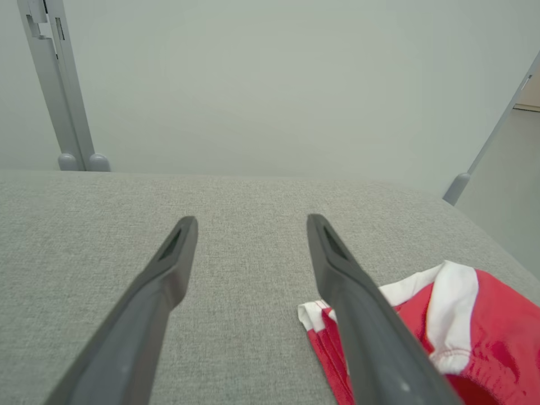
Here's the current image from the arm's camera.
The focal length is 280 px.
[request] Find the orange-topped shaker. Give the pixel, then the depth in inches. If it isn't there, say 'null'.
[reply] null
[request] What's the depth of the grey post at x=50, y=73 in this frame? A rough figure will do. Reply in plain English. If it isn't there, say 'null'.
[reply] The range from the camera to the grey post at x=50, y=73 is 19 in.
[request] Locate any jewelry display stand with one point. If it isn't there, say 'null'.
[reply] null
[request] Can the camera see the garment right now?
[reply] yes
